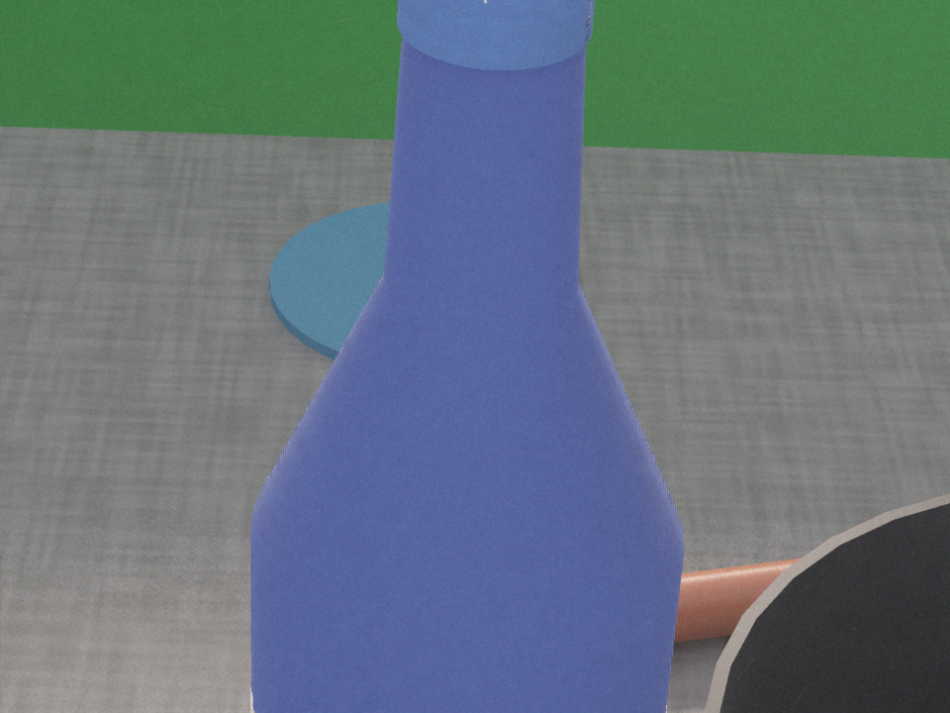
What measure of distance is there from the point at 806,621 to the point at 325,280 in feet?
1.055

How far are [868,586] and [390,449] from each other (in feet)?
0.652

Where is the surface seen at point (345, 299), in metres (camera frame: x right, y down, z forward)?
(-0.043, -0.019, 0.838)

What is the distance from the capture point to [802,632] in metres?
0.563

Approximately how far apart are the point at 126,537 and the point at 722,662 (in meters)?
0.260

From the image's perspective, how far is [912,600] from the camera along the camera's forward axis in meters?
0.586

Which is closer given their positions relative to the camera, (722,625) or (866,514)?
(722,625)

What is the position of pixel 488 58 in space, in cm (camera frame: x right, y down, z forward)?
(0.2, -4.4, 37.5)

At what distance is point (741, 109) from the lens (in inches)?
47.65

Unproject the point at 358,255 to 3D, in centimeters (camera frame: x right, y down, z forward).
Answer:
(-4.0, -3.4, 86.1)

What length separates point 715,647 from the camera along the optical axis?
70.6cm

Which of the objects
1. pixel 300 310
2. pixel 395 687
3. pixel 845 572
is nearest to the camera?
pixel 395 687

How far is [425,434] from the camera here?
0.406 metres

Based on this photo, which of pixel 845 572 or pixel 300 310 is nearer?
pixel 845 572

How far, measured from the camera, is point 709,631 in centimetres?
70.0

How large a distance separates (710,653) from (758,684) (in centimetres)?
15.2

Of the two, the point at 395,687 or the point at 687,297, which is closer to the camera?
the point at 395,687

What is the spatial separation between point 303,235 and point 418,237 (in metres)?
0.477

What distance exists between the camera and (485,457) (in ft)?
1.330

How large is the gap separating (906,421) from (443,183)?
438 mm

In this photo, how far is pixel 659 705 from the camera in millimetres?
448

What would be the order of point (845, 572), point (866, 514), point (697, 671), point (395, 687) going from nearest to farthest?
point (395, 687) → point (845, 572) → point (697, 671) → point (866, 514)

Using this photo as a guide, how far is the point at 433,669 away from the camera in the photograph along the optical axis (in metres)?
0.412
